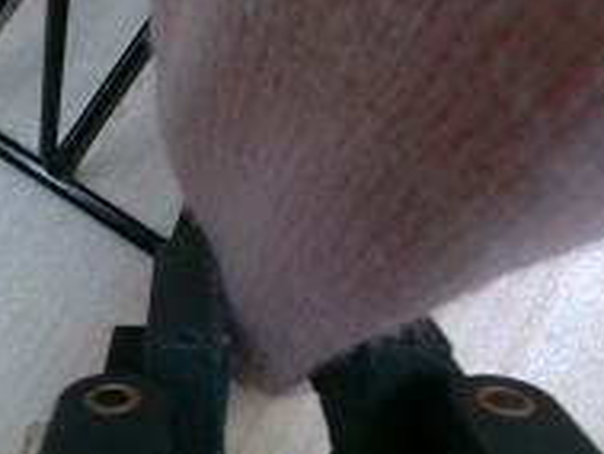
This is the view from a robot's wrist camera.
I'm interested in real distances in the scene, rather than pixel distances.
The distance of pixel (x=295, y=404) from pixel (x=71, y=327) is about 4.9 cm.
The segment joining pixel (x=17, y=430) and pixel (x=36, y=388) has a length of 0.9 cm.
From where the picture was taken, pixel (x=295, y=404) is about 14.4 cm away.
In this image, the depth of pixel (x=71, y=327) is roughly 14.0 cm.
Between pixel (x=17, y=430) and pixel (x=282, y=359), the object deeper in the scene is pixel (x=17, y=430).
